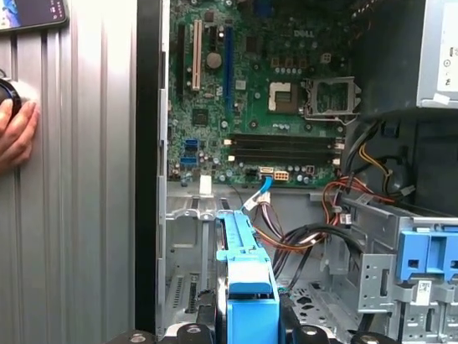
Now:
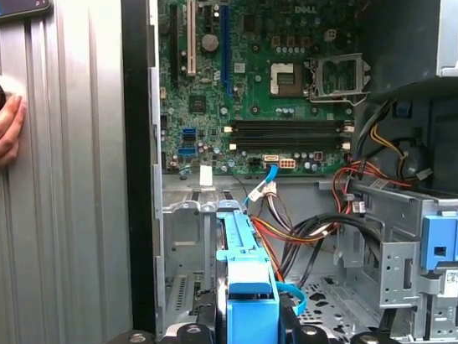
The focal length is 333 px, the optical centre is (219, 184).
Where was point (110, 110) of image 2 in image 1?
[118, 118]
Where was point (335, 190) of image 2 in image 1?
[324, 202]
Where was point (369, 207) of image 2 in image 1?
[355, 219]
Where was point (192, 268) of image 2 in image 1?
[189, 269]
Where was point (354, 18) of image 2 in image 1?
[349, 43]
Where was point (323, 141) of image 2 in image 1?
[315, 156]
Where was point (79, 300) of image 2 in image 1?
[81, 295]
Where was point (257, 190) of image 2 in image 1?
[252, 199]
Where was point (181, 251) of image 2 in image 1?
[179, 252]
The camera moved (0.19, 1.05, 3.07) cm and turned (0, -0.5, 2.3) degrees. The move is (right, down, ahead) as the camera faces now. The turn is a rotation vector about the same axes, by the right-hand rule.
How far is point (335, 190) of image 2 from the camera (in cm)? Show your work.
In image 1: (324, 202)
Lens distortion: small
With the camera's turn undone = (324, 202) rotated by (0, 0.5, -2.3) degrees = (328, 198)
Shift in y = 198 - 190 = 8 px, too small to triangulate
Depth by eye: about 42.9 cm
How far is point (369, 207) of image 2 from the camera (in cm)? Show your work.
In image 1: (355, 219)
Lens distortion: small
With the camera's turn undone = (355, 219) rotated by (0, 0.5, -2.3) degrees = (360, 214)
Shift in x = 360 - 369 = -9 px, too small to triangulate
Depth by eye: about 37.9 cm
